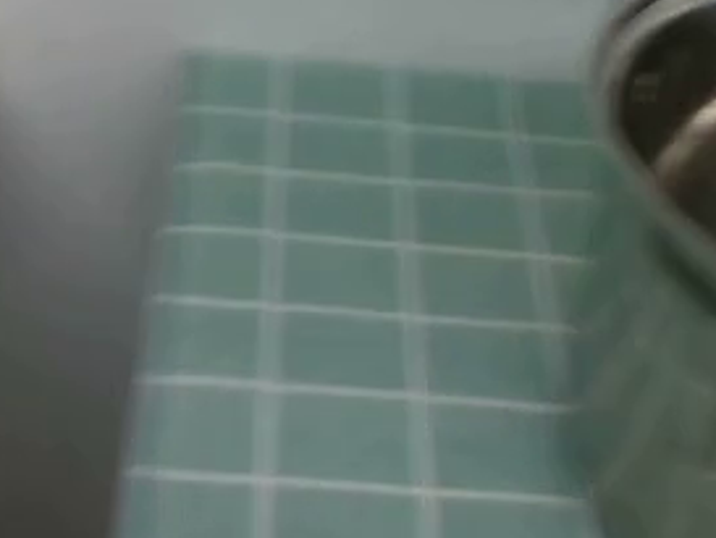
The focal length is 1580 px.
- How much farther than the spot at (297, 250) is the spot at (517, 111) from the camera?
[A] 19 mm [B] 8 mm [C] 41 mm [D] 89 mm
- [D] 89 mm
- How much farther than the spot at (536, 402) is the spot at (61, 489) from the camera?
[A] 569 mm [B] 315 mm [C] 1028 mm
- [B] 315 mm
- How much farther than the spot at (601, 452) is the spot at (211, 179) from the camera?
[A] 129 mm [B] 26 mm [C] 45 mm [D] 76 mm
- [A] 129 mm
- i need the depth for the spot at (691, 106)
[A] 242 mm [B] 510 mm
- [B] 510 mm
- How much is the distance from the spot at (517, 111) to the spot at (297, 250)?
[A] 77 mm [B] 245 mm [C] 137 mm
- [C] 137 mm
